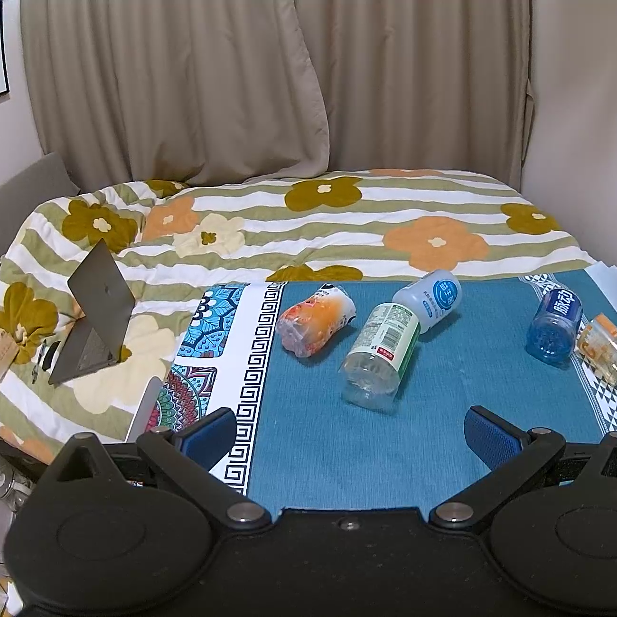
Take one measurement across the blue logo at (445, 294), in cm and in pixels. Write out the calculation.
Real size ~ 3.5 cm
Edge pixels: (445, 280), (445, 309)
Size in the image = 309 - 280 = 29 px
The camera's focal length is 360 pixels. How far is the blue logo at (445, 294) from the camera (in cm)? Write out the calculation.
Distance from the camera = focal length * real size / size in the image = 360 * 3.5 / 29 = 43.4 cm
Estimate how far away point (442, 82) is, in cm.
112.8
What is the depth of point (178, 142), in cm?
122.0
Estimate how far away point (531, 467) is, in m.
0.07
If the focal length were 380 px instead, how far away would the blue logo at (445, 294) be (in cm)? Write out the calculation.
Distance from the camera = focal length * real size / size in the image = 380 * 3.5 / 29 = 45.9 cm
